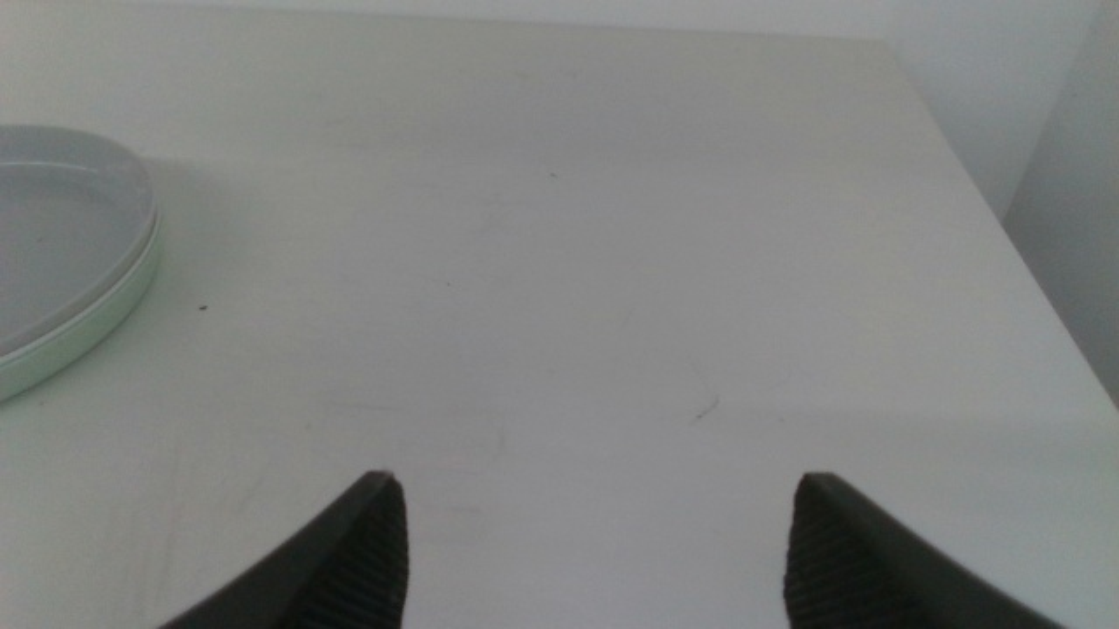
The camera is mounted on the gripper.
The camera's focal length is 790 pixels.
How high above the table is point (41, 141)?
0.9 in.
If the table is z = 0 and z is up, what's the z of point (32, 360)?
0.6 in.
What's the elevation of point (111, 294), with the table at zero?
0.7 in.
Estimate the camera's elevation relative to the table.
8.8 in.
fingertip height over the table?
4.8 in.
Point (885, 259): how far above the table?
0.0 in.
